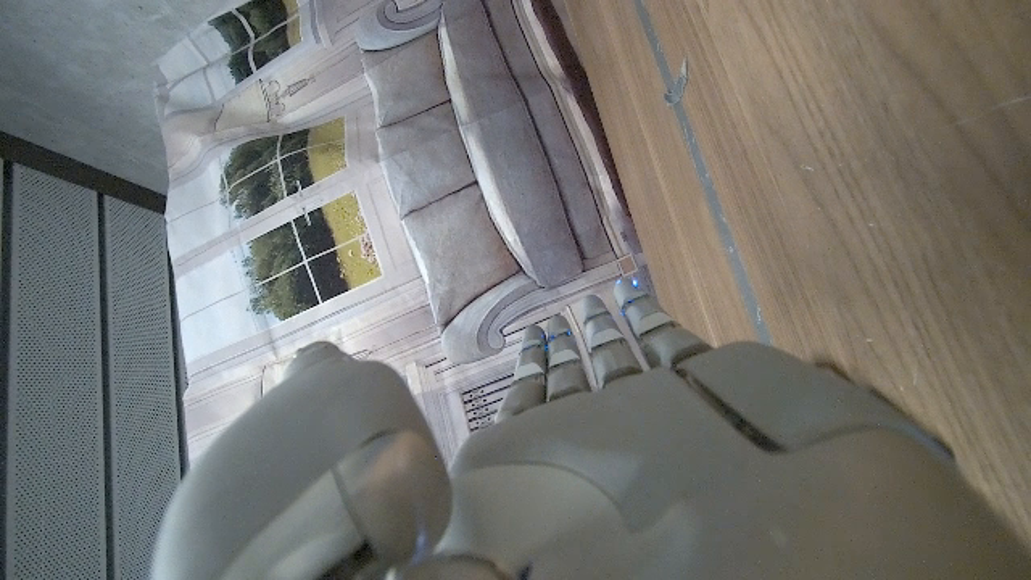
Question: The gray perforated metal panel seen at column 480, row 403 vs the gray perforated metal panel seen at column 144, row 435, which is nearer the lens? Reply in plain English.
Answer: Between the gray perforated metal panel seen at column 480, row 403 and the gray perforated metal panel seen at column 144, row 435, the one more in the foreground is the gray perforated metal panel seen at column 480, row 403.

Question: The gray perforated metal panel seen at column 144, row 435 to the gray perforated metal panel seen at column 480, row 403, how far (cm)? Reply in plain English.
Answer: Between the gray perforated metal panel seen at column 144, row 435 and the gray perforated metal panel seen at column 480, row 403, the distance is 112.6 cm.

